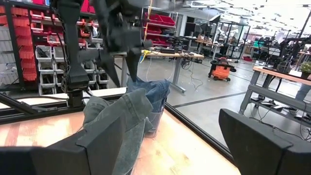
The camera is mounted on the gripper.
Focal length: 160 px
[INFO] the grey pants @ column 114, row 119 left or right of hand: left
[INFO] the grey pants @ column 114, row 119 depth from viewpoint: 9 cm
